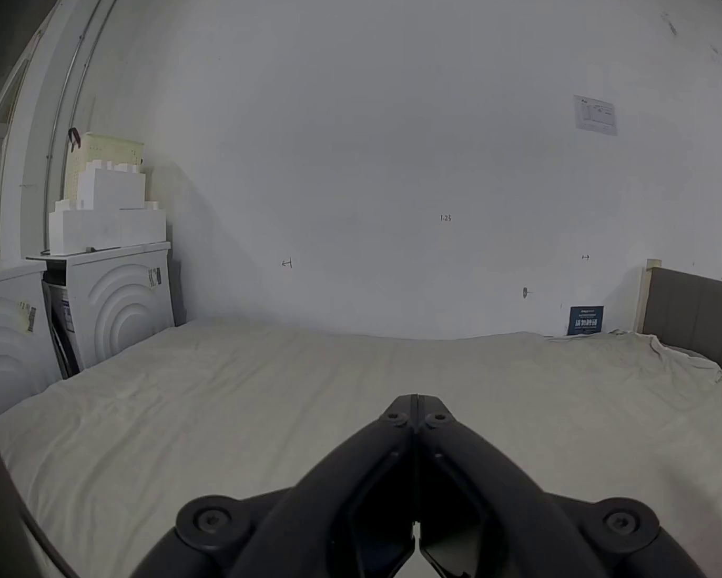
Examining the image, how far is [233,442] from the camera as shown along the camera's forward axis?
20.53 inches

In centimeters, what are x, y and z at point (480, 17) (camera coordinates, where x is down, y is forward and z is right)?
(-117.8, 85.0, 45.3)

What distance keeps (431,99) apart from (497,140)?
31.0 cm

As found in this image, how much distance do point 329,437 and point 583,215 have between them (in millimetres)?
1193

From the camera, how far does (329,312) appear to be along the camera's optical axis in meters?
1.238

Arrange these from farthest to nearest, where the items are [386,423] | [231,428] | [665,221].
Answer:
[665,221]
[231,428]
[386,423]

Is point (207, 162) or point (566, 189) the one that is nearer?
point (566, 189)

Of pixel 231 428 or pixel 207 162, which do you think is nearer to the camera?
pixel 231 428

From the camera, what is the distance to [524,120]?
92.3 cm

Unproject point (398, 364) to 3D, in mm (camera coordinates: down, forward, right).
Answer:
(230, 890, 111)

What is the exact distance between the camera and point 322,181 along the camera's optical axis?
114.2cm

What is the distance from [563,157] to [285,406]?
1.288m

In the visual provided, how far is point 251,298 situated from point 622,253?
166.1 cm

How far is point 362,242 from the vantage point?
1.156 metres

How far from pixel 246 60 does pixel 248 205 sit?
731mm

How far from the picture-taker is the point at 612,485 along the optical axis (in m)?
0.308

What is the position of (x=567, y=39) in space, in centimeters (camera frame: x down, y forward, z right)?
(-112.3, 77.6, 86.4)

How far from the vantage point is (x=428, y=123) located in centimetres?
101.0

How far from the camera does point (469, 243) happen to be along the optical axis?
3.510 ft

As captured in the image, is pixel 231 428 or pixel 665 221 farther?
pixel 665 221

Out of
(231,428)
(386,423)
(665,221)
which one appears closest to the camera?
(386,423)

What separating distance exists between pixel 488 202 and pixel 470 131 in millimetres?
294

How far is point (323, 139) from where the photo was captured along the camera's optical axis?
1108 mm
